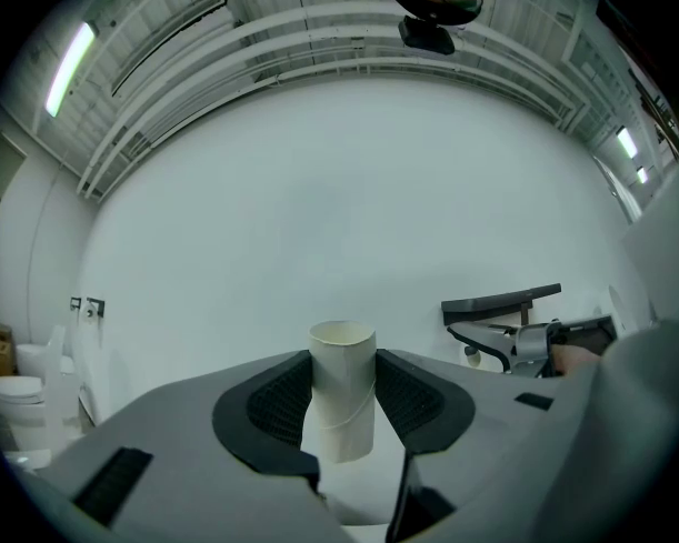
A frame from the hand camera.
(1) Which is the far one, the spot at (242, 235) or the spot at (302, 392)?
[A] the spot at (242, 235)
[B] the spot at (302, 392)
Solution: [A]
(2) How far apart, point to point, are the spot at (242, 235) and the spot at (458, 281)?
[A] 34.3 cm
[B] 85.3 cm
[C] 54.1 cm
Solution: [C]
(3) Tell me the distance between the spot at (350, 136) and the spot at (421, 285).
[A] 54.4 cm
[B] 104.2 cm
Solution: [A]
